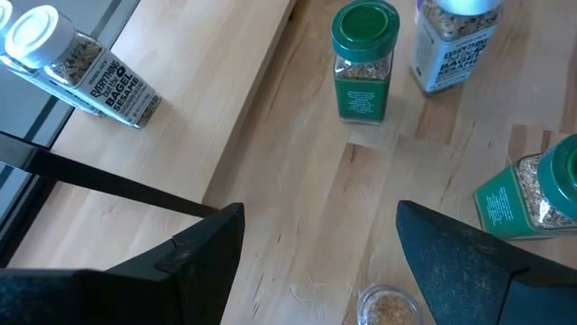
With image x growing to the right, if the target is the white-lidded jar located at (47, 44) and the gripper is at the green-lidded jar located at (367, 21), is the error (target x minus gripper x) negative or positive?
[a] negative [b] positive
a
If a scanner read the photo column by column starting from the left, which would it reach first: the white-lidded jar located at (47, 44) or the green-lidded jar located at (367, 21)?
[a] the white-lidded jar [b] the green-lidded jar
a
